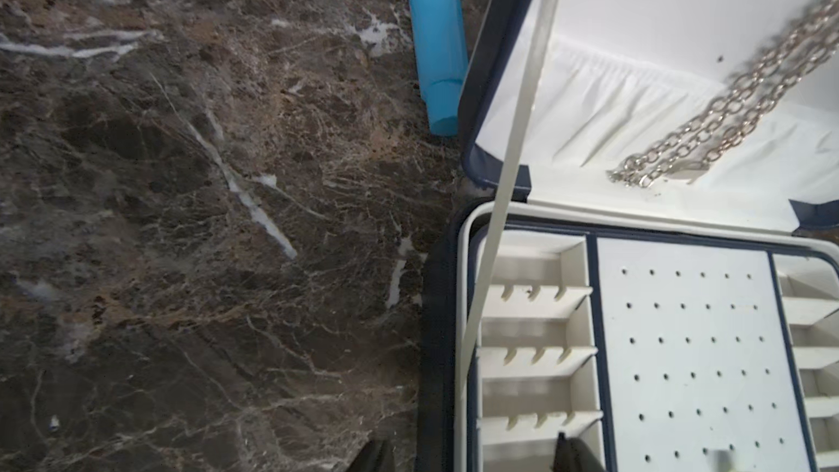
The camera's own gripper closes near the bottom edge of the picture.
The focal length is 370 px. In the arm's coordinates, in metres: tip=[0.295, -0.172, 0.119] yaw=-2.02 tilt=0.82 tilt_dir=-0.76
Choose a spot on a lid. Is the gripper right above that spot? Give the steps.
Lid: at (674, 3)
Spot straight below the gripper: (443, 433)
Offset right in the picture ≈ 0.058 m
Offset up in the picture ≈ 0.127 m
Picture right, in the arm's axes = (cos(yaw), sin(yaw)) = (cos(-2.02), sin(-2.02)) = (-0.434, -0.901)
Picture up, in the arm's axes = (-sin(yaw), cos(yaw)) = (0.901, -0.434)
Move = offset right · picture right + offset up · picture up = 0.058 · (-0.434, -0.901) + 0.127 · (0.901, -0.434) = (0.089, -0.107) m
Target = tip + move = (0.295, -0.172) + (0.089, -0.107) = (0.384, -0.279) m
Length of the move = √(0.089² + (-0.107)²) = 0.139 m
Lined up (within 0.02 m)? 0.139 ≥ 0.02, so no
